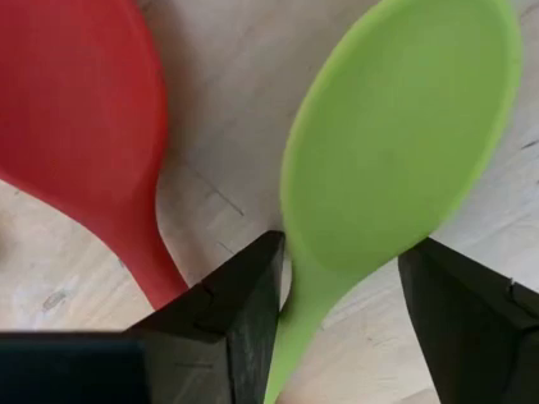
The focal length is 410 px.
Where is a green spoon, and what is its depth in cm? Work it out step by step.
Position in the image: (400, 123)
Opposite edges: (290, 135), (433, 230)
Apparent span = √((433 - 290)² + (230 - 135)²) = 172 px
Real span ≈ 3.7 cm
Depth = focal length × real span / apparent span = 410 × 3.7 / 172 = 8.8 cm
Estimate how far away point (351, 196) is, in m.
0.087
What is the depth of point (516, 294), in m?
0.068
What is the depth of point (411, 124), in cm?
8.2
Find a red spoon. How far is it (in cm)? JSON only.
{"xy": [39, 85], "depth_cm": 8.7}
